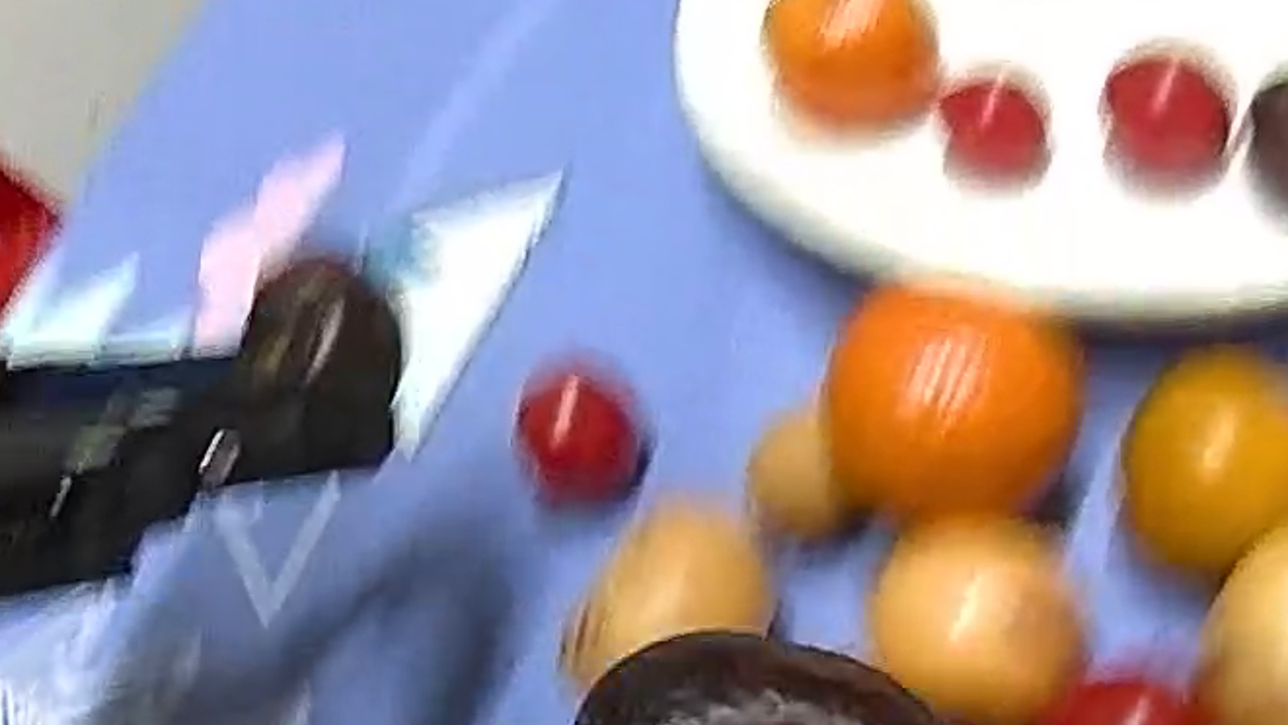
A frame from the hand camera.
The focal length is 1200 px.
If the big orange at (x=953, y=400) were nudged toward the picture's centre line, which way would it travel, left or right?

left

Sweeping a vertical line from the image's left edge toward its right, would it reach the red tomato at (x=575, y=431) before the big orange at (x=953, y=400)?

yes

